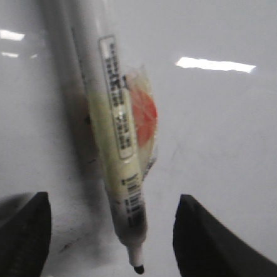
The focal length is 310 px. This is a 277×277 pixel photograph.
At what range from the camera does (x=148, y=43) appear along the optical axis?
0.12 m

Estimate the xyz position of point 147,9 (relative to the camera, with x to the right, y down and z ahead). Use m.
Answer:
(0.003, -0.049, 0.117)

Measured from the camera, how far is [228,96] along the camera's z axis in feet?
0.51

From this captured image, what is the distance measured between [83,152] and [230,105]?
0.256 ft

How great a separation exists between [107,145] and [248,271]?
0.182 feet

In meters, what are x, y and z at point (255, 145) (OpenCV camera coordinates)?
(0.065, 0.004, 0.178)

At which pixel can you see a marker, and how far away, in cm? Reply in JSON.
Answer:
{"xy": [116, 147], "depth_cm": 10.6}

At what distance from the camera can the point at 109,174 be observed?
11.2 centimetres

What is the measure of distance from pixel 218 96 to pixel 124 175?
67 mm

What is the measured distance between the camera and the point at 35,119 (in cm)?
11.3

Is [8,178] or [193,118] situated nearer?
[8,178]

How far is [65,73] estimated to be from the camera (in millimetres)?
113

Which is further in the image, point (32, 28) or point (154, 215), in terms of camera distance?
point (154, 215)

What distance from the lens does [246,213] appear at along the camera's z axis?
0.20 metres

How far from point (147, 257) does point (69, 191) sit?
68 millimetres

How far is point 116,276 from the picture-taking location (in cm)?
16.8

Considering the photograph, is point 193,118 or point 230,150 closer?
point 193,118

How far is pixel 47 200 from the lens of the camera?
10.5 centimetres
